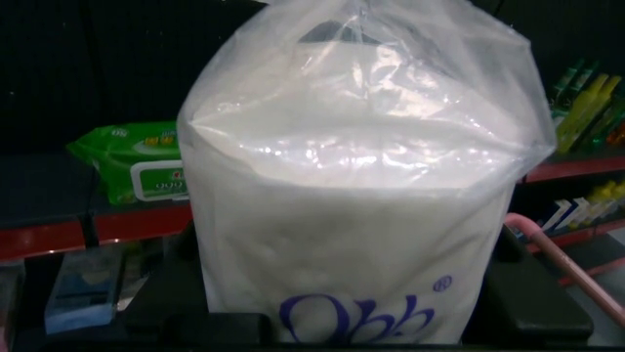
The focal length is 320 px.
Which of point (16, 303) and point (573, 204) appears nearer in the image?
point (16, 303)

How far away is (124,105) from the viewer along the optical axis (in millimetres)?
593

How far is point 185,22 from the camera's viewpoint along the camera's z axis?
1.784ft

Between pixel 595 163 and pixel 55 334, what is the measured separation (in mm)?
1296

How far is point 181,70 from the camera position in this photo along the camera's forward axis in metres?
0.589

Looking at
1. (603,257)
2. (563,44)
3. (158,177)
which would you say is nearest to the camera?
(158,177)

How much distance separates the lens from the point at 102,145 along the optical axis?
363 mm

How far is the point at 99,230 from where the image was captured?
40.2cm

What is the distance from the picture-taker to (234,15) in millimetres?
560

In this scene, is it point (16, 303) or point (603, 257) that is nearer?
point (16, 303)

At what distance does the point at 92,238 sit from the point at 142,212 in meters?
0.069

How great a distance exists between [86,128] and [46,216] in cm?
26.3

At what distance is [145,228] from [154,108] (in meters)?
0.291

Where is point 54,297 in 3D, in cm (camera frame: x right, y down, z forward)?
(-51.8, 24.6, 64.6)

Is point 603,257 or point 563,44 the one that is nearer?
point 563,44

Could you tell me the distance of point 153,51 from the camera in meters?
0.555

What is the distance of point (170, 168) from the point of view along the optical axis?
379 millimetres

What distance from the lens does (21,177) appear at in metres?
0.424

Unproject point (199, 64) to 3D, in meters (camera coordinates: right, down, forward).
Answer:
(-0.205, -0.207, 0.590)

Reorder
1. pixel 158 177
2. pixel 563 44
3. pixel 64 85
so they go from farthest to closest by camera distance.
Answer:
pixel 563 44, pixel 64 85, pixel 158 177

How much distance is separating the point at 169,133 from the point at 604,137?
1052mm

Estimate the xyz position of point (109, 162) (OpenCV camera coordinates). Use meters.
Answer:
(-0.227, -0.015, 0.362)

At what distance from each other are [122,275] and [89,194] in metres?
0.369
